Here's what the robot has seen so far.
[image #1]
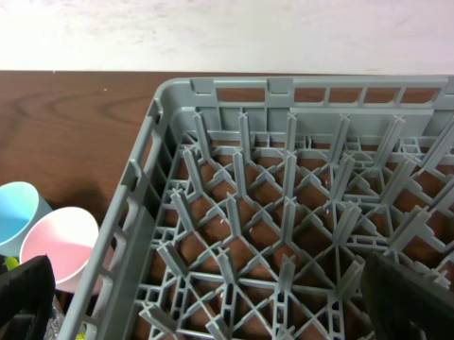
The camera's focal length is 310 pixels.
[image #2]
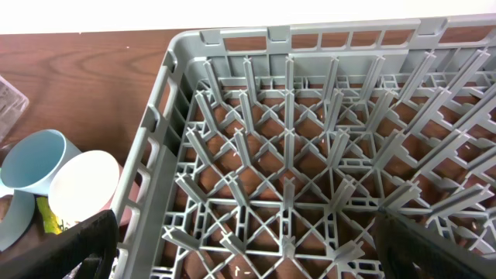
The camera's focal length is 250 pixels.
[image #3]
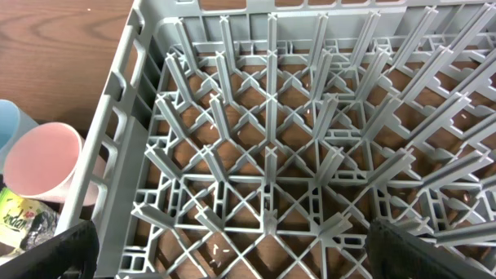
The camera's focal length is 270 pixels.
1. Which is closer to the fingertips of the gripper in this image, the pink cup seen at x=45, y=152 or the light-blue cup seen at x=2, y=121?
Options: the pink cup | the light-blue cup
the pink cup
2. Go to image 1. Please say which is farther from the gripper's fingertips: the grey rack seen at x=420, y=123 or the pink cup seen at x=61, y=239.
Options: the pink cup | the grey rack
the grey rack
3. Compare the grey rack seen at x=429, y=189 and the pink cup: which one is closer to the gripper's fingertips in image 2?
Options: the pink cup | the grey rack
the pink cup
